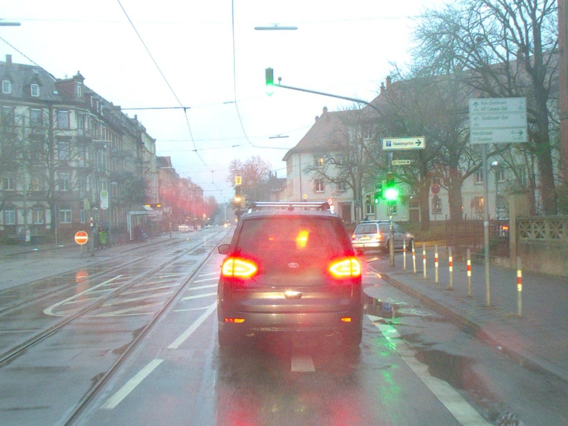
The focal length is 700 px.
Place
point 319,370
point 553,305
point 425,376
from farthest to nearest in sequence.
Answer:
point 553,305, point 319,370, point 425,376

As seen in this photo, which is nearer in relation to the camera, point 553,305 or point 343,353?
point 343,353

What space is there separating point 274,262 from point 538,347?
3.59 metres

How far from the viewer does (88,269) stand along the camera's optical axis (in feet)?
117

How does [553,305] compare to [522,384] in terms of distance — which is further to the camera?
[553,305]

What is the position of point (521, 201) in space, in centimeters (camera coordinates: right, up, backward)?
(645, 30, -1894)

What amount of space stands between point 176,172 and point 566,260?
926 inches

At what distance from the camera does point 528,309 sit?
1128cm

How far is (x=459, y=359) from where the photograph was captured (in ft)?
26.2

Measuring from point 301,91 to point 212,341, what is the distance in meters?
17.1

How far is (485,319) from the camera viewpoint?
35.0 ft

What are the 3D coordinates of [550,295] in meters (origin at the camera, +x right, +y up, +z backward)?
(4.95, -1.45, -12.86)

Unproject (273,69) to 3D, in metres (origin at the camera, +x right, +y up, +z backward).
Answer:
(-0.33, 4.63, -23.93)

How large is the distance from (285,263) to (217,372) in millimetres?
1390

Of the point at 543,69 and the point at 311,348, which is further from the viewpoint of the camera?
the point at 543,69

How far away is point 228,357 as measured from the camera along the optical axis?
7912 millimetres

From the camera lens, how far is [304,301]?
7.97 meters

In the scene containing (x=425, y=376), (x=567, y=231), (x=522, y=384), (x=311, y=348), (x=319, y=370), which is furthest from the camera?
(x=567, y=231)

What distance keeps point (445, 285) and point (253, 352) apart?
8.60m

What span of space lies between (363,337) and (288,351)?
34.4 inches

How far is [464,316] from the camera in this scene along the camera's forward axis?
11.5 metres

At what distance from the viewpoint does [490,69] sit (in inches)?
1384

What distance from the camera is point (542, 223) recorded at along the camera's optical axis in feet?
57.7
